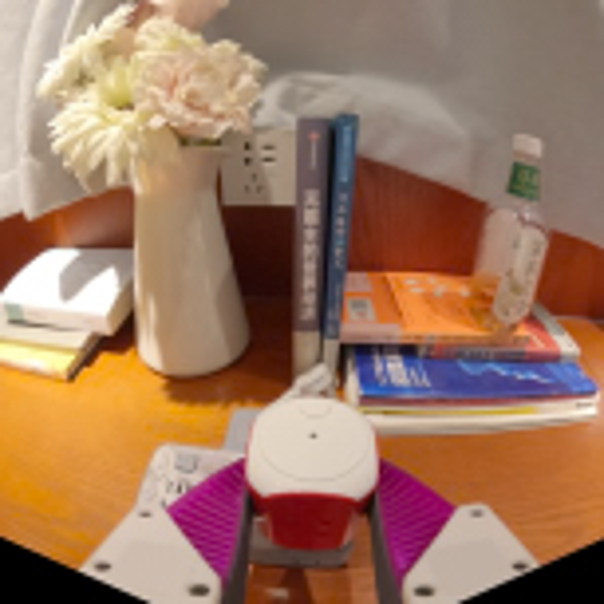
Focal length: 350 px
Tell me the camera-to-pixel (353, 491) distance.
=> 10.9 centimetres.
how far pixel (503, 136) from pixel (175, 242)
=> 38.2 centimetres.
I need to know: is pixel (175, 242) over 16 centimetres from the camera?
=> Yes.
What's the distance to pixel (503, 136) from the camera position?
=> 32.5 centimetres.
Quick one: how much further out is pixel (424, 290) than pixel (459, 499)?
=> 18.3 centimetres.
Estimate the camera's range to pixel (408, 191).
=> 39.5 centimetres.
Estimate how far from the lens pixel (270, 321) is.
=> 42.7 centimetres.
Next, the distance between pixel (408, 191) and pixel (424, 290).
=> 12.2 centimetres.
